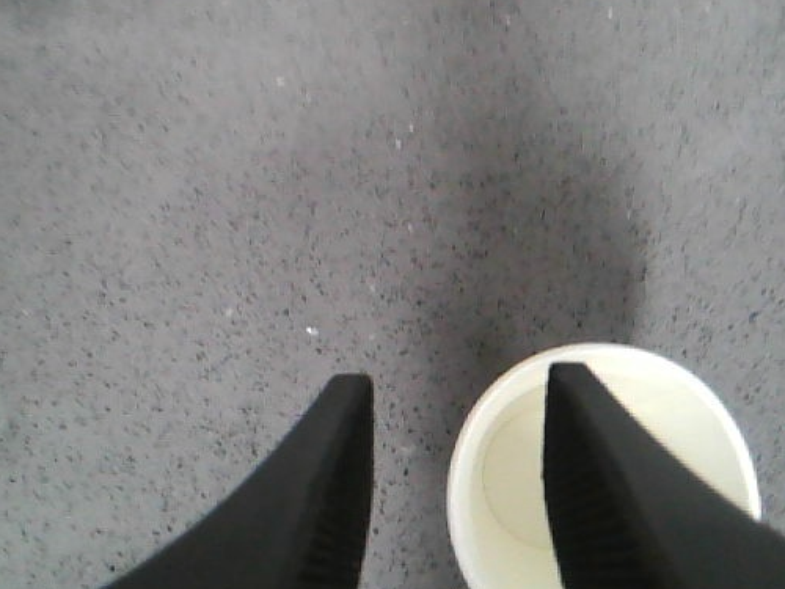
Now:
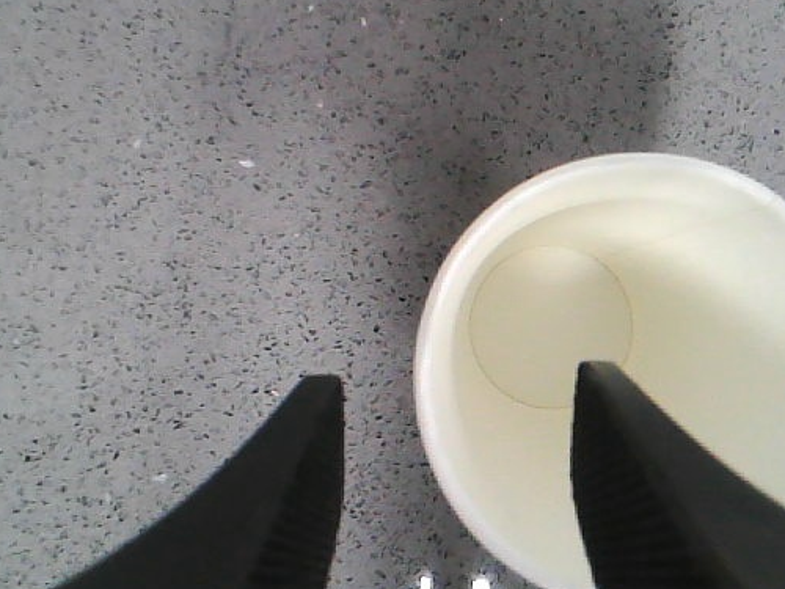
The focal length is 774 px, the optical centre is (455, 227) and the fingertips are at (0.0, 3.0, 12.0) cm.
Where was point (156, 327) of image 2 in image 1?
[228, 462]
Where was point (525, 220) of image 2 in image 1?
[529, 386]
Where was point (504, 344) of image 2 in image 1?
[510, 489]
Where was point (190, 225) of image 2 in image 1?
[264, 379]
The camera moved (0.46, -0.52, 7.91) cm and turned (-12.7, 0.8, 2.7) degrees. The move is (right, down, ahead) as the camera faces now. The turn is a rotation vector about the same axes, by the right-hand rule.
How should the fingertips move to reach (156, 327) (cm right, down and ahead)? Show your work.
In image 1: (228, 462)
Lens distortion: small
Without the rotation = (228, 462) rotated by (12.7, -0.8, -2.7) degrees = (233, 294)
Parallax in x = 233 - 156 = 77 px
Pixels from centre = 233 - 455 = -222 px
Depth = (focal length * move right - pixels from centre * move ahead) / parallax = (774 * 0.46 - (-222) * 7.91) / 77 = (356.04 - (-1756.02)) / 77 = 2112.06 / 77 = 27.4 cm
Right of the camera = (x - centre x) * depth / focal length = (156 - 455) * 27.4 / 774 = -10.6 cm
Down from the camera = (y - centre y) * depth / focal length = (327 - 227) * 27.4 / 774 = 3.5 cm
Offset = (right, down, depth) - fingertips = (-10.6, 3.5, 27.4) - (0.0, 3.0, 12.0) = (-10.6, 0.5, 15.4) cm
Between the fingers? no
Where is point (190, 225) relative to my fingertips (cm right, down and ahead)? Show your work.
In image 1: (264, 379)
Lens distortion: small
Without the rotation = (264, 379) rotated by (12.7, -0.8, -2.7) degrees = (260, 215)
Parallax in x = 260 - 190 = 70 px
Pixels from centre = 260 - 455 = -195 px
Depth = (focal length * move right - pixels from centre * move ahead) / parallax = (774 * 0.46 - (-195) * 7.91) / 70 = (356.04 - (-1542.45)) / 70 = 1898.49 / 70 = 27.1 cm
Right of the camera = (x - centre x) * depth / focal length = (190 - 455) * 27.1 / 774 = -9.3 cm
Down from the camera = (y - centre y) * depth / focal length = (225 - 227) * 27.1 / 774 = -0.1 cm
Offset = (right, down, depth) - fingertips = (-9.3, -0.1, 27.1) - (0.0, 3.0, 12.0) = (-9.3, -3.1, 15.1) cm
Between the fingers? no
